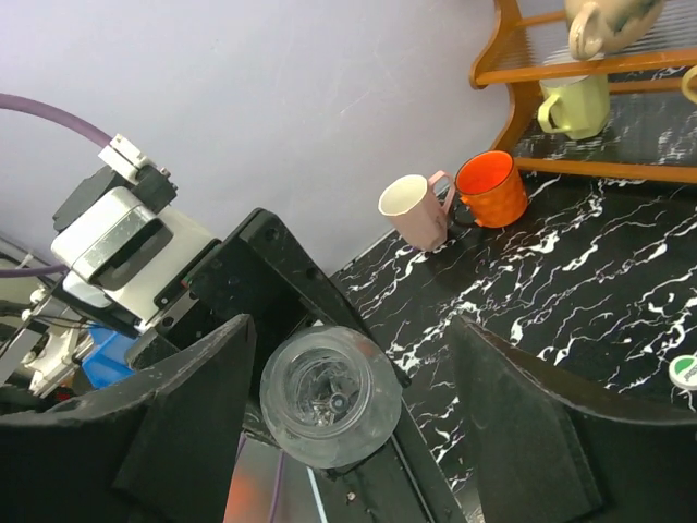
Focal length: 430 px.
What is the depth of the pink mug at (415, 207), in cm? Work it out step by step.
Physical span ≈ 10.9 cm
Endpoints: (379, 200), (446, 213)
Apparent span = sqrt((446 - 379)^2 + (213 - 200)^2) = 68 px
Depth = focal length * physical span / apparent span = 430 * 10.9 / 68 = 68.9 cm
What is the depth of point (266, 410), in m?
0.193
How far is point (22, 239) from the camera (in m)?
0.654
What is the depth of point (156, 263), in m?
0.224
